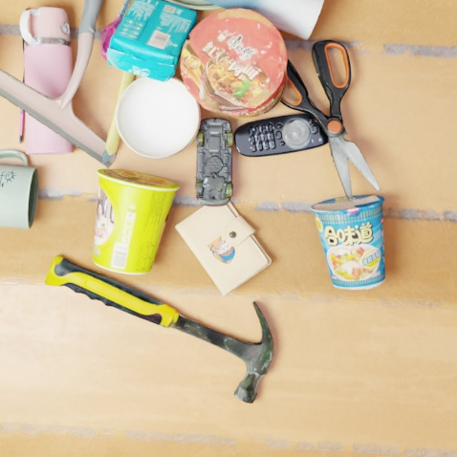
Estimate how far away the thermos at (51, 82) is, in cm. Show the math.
Edges: (45, 6), (47, 154)
Actual size parallel to the image plane: about 20.0 cm
Size in the image = sqrt((47 - 45)^2 + (154 - 6)^2) = 148 px
Focal length: about 880 px
Depth = focal length * actual size / size in the image = 880 * 20.0 / 148 = 118.9 cm
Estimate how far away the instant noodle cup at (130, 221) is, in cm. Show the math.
Edges: (135, 171), (135, 275)
Actual size parallel to the image plane: about 13.8 cm
Size in the image = 275 - 171 = 104 px
Depth = focal length * actual size / size in the image = 880 * 13.8 / 104 = 116.8 cm
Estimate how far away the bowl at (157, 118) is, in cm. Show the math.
Edges: (115, 118), (200, 118)
Actual size parallel to the image plane: about 11.6 cm
Size in the image = 200 - 115 = 85 px
Depth = focal length * actual size / size in the image = 880 * 11.6 / 85 = 120.1 cm
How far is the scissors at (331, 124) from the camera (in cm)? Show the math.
Edges: (314, 43), (350, 199)
Actual size parallel to the image plane: about 21.7 cm
Size in the image = sqrt((350 - 314)^2 + (199 - 43)^2) = 160 px
Depth = focal length * actual size / size in the image = 880 * 21.7 / 160 = 119.3 cm
